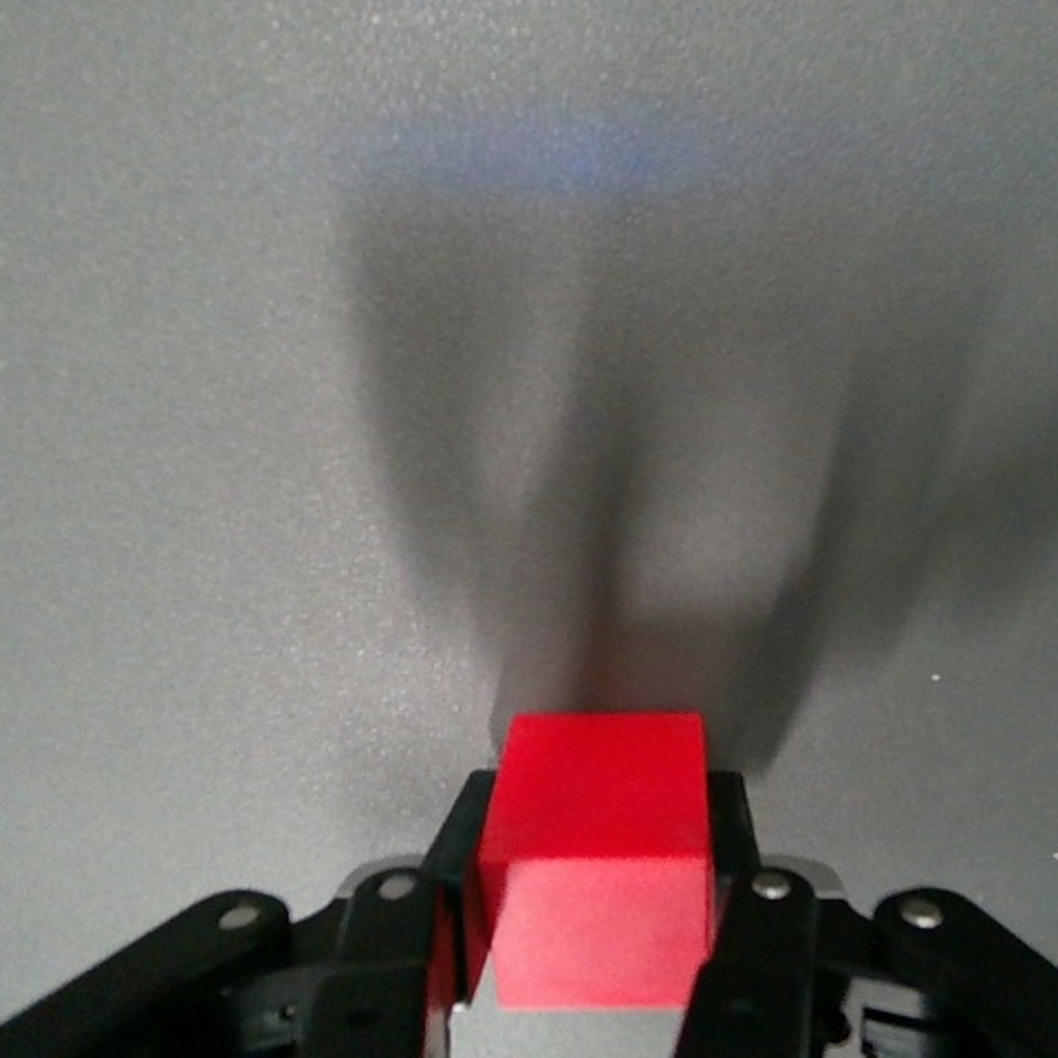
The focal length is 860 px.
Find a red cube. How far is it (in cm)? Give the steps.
Position in the image: (596, 847)
Opposite edges: (596, 715), (596, 1006)
Size in the image = 1006 - 715 = 291 px
Actual size: about 4.7 cm
Distance = focal length * actual size / size in the image = 860 * 4.7 / 291 = 13.9 cm
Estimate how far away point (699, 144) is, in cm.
11.8
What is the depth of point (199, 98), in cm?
11.5
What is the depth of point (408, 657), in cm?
15.5
